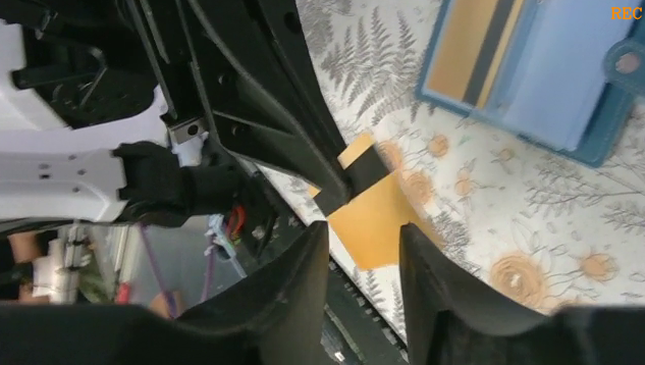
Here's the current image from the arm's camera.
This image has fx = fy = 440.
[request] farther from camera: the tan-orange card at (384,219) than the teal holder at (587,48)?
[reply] No
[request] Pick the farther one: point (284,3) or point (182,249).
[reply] Point (182,249)
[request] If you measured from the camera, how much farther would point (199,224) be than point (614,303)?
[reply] 16.9 inches
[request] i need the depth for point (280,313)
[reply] 2.9 inches
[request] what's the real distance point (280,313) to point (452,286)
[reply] 1.4 inches
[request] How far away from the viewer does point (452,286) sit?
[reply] 3.4 inches
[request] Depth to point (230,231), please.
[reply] 22.6 inches
